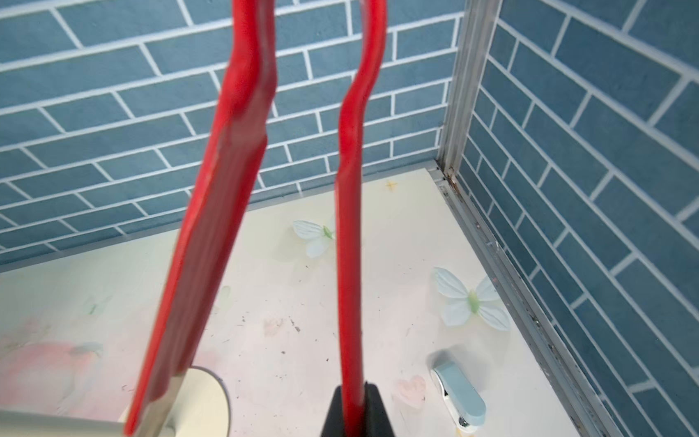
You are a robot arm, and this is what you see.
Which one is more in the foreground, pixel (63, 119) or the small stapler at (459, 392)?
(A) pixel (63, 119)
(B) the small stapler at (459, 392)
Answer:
(B) the small stapler at (459, 392)
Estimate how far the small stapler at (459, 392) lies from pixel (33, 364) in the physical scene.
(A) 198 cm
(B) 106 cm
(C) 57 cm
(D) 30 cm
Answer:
(C) 57 cm
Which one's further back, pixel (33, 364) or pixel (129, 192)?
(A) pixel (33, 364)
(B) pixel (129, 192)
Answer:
(B) pixel (129, 192)
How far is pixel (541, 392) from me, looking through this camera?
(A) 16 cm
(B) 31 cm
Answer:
(B) 31 cm
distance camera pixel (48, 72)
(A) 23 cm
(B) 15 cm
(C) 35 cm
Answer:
(C) 35 cm
